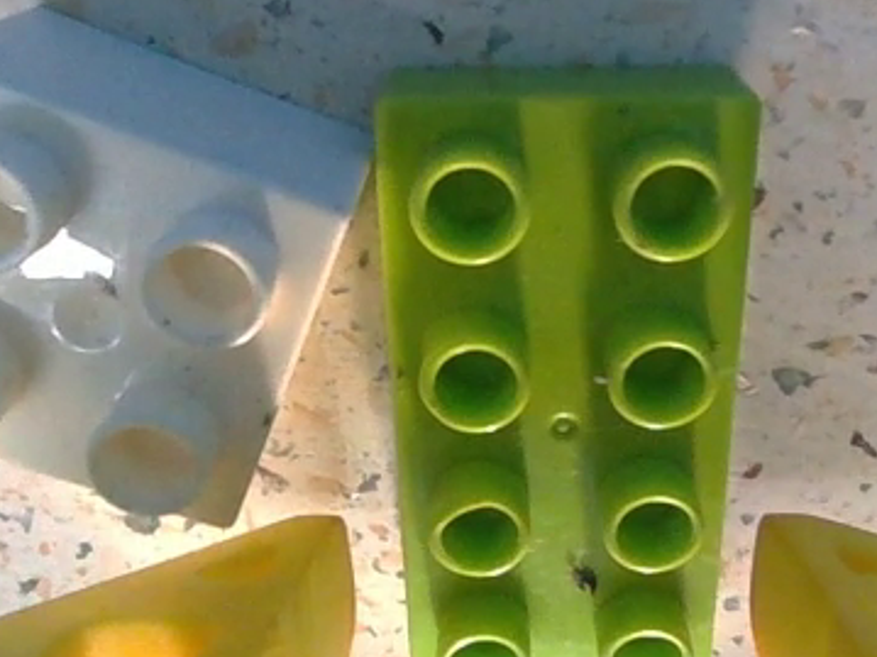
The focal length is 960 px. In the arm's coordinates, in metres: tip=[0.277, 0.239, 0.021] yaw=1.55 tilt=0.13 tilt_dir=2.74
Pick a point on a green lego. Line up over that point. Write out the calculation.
Green lego: at (563, 372)
Spot straight below the gripper: (552, 565)
Error right in the picture ≈ 0.001 m
Error up in the picture ≈ 0.022 m
Picture right, in the arm's axes = (cos(yaw), sin(yaw)) = (cos(1.55), sin(1.55)) = (0.021, 1.000)
Picture up, in the arm's axes = (-sin(yaw), cos(yaw)) = (-1.000, 0.021)
Move = error right · picture right + error up · picture up = 0.001 · (0.021, 1.000) + 0.022 · (-1.000, 0.021) = (-0.022, 0.001) m
Target = tip + move = (0.277, 0.239) + (-0.022, 0.001) = (0.255, 0.240) m
Distance to move = √((-0.022)² + 0.001²) = 0.022 m
Lined up to begin with (within 0.02 m)? 0.022 ≥ 0.02, so no
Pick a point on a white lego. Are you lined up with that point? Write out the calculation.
White lego: at (96, 274)
Spot straight below the gripper: (552, 565)
Error right in the picture ≈ -0.034 m
Error up in the picture ≈ 0.036 m
Picture right, in the arm's axes = (cos(yaw), sin(yaw)) = (cos(1.55), sin(1.55)) = (0.021, 1.000)
Picture up, in the arm's axes = (-sin(yaw), cos(yaw)) = (-1.000, 0.021)
Move = error right · picture right + error up · picture up = -0.034 · (0.021, 1.000) + 0.036 · (-1.000, 0.021) = (-0.037, -0.033) m
Target = tip + move = (0.277, 0.239) + (-0.037, -0.033) = (0.240, 0.206) m
Distance to move = √((-0.037)² + (-0.033)²) = 0.050 m
Lined up (within 0.02 m)? 0.050 ≥ 0.02, so no
